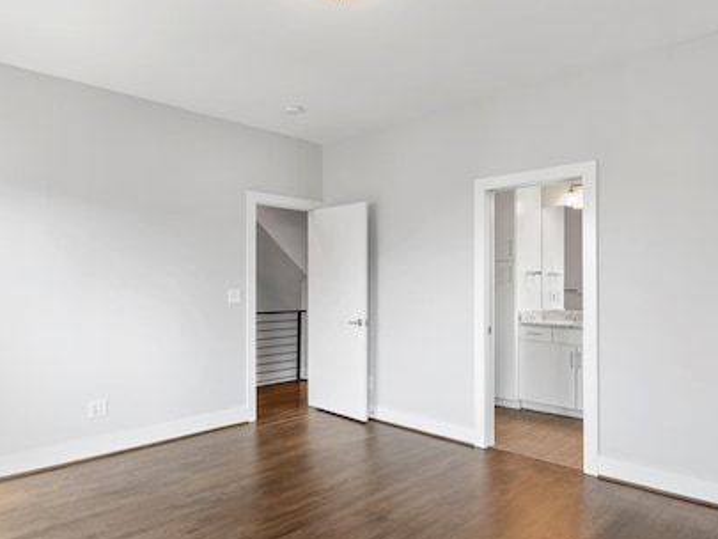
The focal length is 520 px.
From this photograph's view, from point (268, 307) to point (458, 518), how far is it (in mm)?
4683

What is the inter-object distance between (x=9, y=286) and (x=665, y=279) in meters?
4.15

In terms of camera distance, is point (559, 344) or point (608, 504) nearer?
point (608, 504)

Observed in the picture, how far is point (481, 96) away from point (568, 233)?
7.82 ft

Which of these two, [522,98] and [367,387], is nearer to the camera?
[522,98]

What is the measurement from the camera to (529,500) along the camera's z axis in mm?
3038

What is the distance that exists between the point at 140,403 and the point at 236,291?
1.21 meters

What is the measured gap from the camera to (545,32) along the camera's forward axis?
3.04m

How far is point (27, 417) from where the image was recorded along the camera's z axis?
3.36 meters

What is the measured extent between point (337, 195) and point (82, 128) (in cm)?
239

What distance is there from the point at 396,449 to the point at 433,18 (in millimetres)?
2947

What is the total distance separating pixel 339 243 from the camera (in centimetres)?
500

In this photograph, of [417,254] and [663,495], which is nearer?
[663,495]

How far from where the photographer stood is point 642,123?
3.35 m

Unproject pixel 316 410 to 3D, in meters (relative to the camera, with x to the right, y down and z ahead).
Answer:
(-0.43, 1.40, 5.13)

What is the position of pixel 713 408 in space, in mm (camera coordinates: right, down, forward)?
(2026, 800, 3058)

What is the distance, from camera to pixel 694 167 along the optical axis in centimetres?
315

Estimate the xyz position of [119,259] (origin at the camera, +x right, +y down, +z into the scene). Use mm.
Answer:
(-1808, -72, 3833)

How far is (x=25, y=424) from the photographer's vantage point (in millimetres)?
3353

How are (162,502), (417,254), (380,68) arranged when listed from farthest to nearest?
(417,254), (380,68), (162,502)

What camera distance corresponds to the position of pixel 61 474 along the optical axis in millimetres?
3336

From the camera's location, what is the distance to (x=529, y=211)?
5.49m

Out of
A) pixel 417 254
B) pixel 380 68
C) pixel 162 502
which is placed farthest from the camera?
pixel 417 254
